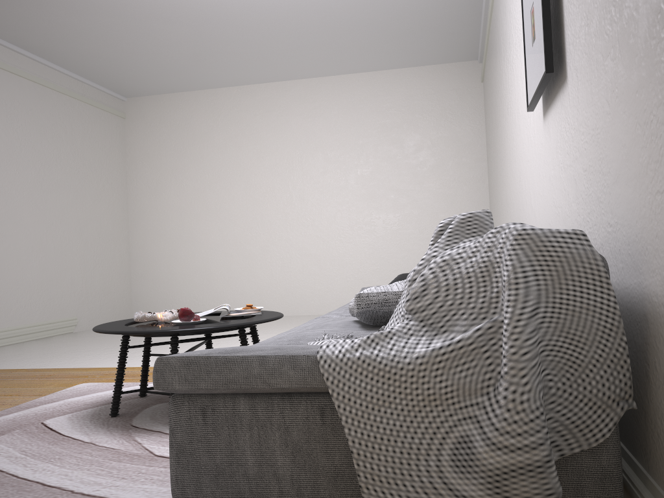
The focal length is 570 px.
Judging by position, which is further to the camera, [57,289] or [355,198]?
[355,198]

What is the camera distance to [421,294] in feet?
4.61

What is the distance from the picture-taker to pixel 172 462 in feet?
4.71

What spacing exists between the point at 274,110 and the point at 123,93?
7.11 ft

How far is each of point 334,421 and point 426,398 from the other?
0.24 metres

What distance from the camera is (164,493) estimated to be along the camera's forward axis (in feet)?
5.86

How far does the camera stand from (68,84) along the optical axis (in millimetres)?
7123

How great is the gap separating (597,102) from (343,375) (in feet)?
3.43

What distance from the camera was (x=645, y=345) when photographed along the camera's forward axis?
130cm

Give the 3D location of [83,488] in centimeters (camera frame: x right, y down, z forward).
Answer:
(-88, 77, 186)

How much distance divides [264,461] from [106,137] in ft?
24.6

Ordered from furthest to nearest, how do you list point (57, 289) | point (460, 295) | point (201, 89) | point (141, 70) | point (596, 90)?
point (201, 89) → point (141, 70) → point (57, 289) → point (596, 90) → point (460, 295)

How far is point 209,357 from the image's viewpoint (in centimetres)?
139

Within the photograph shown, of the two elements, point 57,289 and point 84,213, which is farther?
point 84,213

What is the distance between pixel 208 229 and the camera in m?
8.06

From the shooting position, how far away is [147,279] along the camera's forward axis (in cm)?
822

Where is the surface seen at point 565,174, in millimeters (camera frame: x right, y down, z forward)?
(787, -280, 2146)

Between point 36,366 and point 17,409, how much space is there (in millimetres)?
1693

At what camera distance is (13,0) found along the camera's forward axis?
519cm

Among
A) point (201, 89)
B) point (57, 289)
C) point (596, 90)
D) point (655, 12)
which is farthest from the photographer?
point (201, 89)

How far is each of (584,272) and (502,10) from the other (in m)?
3.57

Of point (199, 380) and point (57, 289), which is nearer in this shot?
point (199, 380)

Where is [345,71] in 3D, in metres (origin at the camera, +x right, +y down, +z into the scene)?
(-0.12, -2.36, 7.61)
